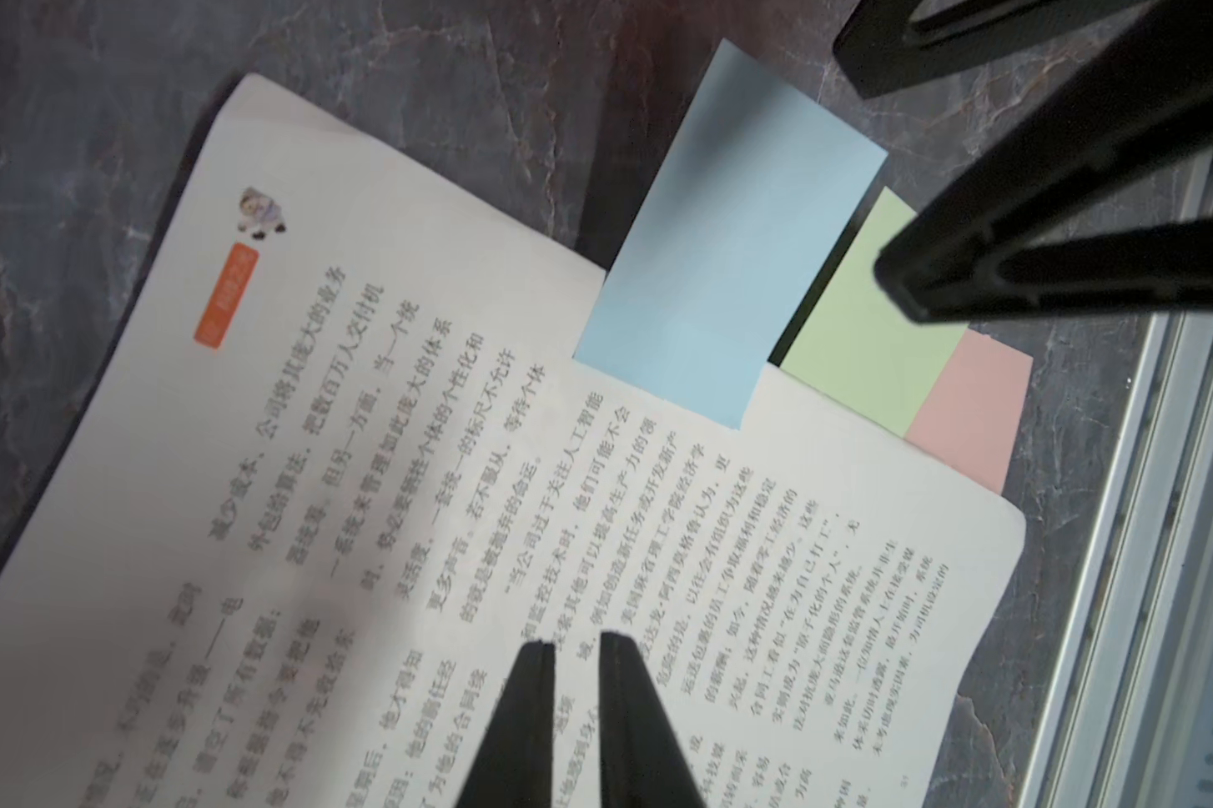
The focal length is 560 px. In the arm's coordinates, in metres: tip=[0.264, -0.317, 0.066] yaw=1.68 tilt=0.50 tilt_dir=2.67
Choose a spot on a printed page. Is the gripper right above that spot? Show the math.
Printed page: pixel (353, 491)
Going straight down, the gripper lands at: (524, 546)
Gap right in the picture ≈ -0.040 m
Gap up in the picture ≈ 0.018 m
Picture right, in the arm's axes = (cos(yaw), sin(yaw)) = (cos(1.68), sin(1.68)) = (-0.109, 0.994)
Picture up, in the arm's axes = (-sin(yaw), cos(yaw)) = (-0.994, -0.109)
Move = gap right × picture right + gap up × picture up = -0.040 × (-0.109, 0.994) + 0.018 × (-0.994, -0.109) = (-0.014, -0.042) m
Target = tip + move = (0.264, -0.317) + (-0.014, -0.042) = (0.250, -0.359) m
Length of the move = √((-0.014)² + (-0.042)²) = 0.044 m
Lined up (within 0.02 m)? 0.044 ≥ 0.02, so no
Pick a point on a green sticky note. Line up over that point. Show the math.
Green sticky note: pixel (864, 356)
Going straight down, the gripper lands at: (524, 546)
Gap right in the picture ≈ 0.105 m
Gap up in the picture ≈ 0.043 m
Picture right, in the arm's axes = (cos(yaw), sin(yaw)) = (cos(1.68), sin(1.68)) = (-0.109, 0.994)
Picture up, in the arm's axes = (-sin(yaw), cos(yaw)) = (-0.994, -0.109)
Move = gap right × picture right + gap up × picture up = 0.105 × (-0.109, 0.994) + 0.043 × (-0.994, -0.109) = (-0.054, 0.100) m
Target = tip + move = (0.264, -0.317) + (-0.054, 0.100) = (0.210, -0.217) m
Length of the move = √((-0.054)² + 0.100²) = 0.114 m
Lined up before the move (within 0.02 m)? 0.114 ≥ 0.02, so no
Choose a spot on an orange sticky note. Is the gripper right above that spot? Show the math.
Orange sticky note: pixel (964, 425)
Going straight down, the gripper lands at: (524, 546)
Gap right in the picture ≈ 0.151 m
Gap up in the picture ≈ 0.020 m
Picture right, in the arm's axes = (cos(yaw), sin(yaw)) = (cos(1.68), sin(1.68)) = (-0.109, 0.994)
Picture up, in the arm's axes = (-sin(yaw), cos(yaw)) = (-0.994, -0.109)
Move = gap right × picture right + gap up × picture up = 0.151 × (-0.109, 0.994) + 0.020 × (-0.994, -0.109) = (-0.036, 0.148) m
Target = tip + move = (0.264, -0.317) + (-0.036, 0.148) = (0.228, -0.169) m
Length of the move = √((-0.036)² + 0.148²) = 0.152 m
Lined up (within 0.02 m)? 0.152 ≥ 0.02, so no
